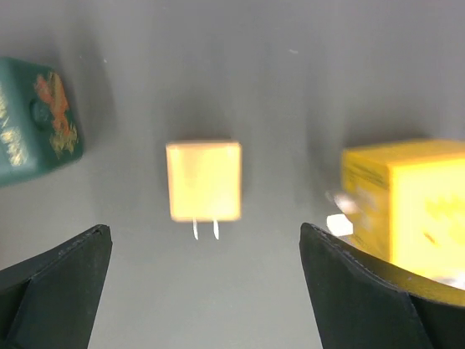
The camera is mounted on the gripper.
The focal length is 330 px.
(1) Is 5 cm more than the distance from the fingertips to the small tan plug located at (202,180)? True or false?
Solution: true
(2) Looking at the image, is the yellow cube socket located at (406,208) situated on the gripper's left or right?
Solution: right
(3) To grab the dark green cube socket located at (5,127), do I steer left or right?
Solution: left
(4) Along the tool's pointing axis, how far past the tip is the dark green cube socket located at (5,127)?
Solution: 3.4 cm
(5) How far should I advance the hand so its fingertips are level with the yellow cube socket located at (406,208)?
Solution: 0.9 cm
